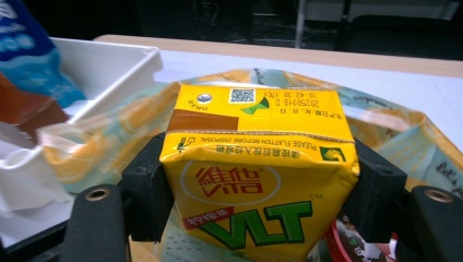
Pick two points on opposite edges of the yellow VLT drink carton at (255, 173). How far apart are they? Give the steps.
True size ≈ 6.0 cm
Edge pixels: (164, 171), (358, 177)
Size in the image = √((358 - 164)² + (177 - 171)²) = 194 px
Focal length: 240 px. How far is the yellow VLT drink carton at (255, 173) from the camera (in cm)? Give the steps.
Distance = focal length · true size / size in the image = 240 · 6.0 / 194 = 7.4 cm
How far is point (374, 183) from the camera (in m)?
0.07
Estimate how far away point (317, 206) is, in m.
0.08
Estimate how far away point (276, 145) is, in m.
0.07
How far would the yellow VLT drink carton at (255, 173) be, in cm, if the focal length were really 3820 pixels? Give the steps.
Distance = focal length · true size / size in the image = 3820 · 6.0 / 194 = 118.1 cm
